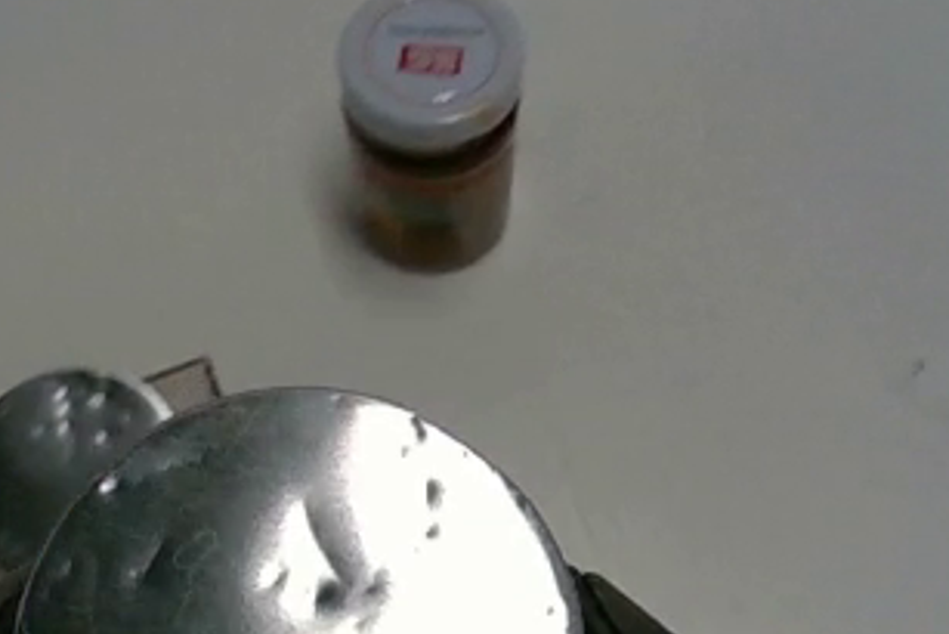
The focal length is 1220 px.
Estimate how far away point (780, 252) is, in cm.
47.1
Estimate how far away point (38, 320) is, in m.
0.478
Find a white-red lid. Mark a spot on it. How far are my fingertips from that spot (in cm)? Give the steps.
Where the fingertips would meet: at (314, 598), depth ≈ 14.9 cm
White-red lid: at (431, 57), depth ≈ 39.7 cm
Forward = object depth - fingertip depth = 39.7 - 14.9 = 24.8 cm
Right of the fingertips ≈ 2.8 cm
Down from the fingertips ≈ -15.0 cm
Straight-line distance = √(forward² + right² + down²) = √(24.8² + 2.8² + (-15.0)²) = 29.1 cm
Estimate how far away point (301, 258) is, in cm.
48.2
